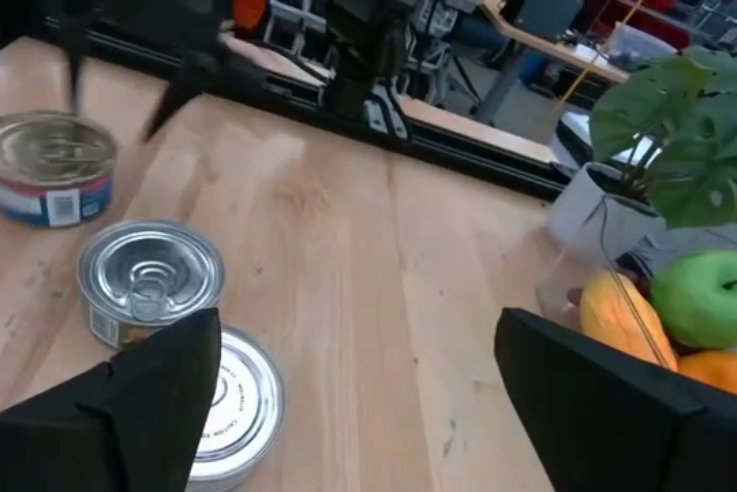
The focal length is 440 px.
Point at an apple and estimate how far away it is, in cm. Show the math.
Pixel: (700, 286)
Edge pixels: (699, 253), (699, 347)
Size in pixels = 347 − 253 = 94 px
True size ≈ 7.6 cm
Distance from the camera = focal length × true size ÷ size in pixels = 440 × 7.6 ÷ 94 = 35.6 cm
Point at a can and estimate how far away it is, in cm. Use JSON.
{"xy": [45, 151], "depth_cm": 30.2}
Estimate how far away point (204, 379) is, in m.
0.092
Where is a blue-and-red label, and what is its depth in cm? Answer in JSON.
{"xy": [42, 207], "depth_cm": 29.6}
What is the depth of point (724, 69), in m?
0.366
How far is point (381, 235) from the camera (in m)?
0.423
